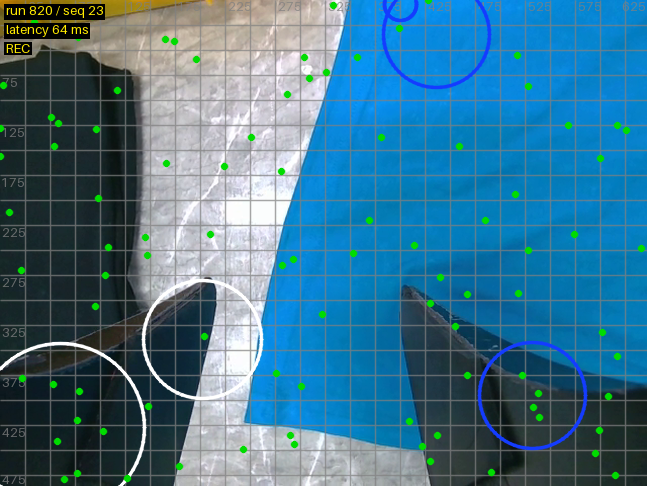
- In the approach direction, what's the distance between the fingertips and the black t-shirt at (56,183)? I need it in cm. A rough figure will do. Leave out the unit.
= 11
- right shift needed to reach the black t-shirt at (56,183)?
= no
